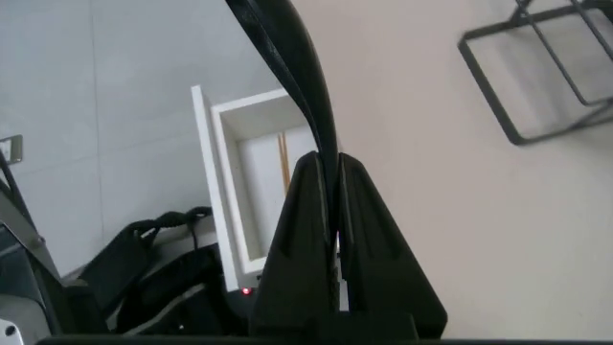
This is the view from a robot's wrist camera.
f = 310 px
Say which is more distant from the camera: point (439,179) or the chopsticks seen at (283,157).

chopsticks seen at (283,157)

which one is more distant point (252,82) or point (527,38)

point (252,82)

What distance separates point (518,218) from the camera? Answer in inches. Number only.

9.3

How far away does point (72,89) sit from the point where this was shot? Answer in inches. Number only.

48.6

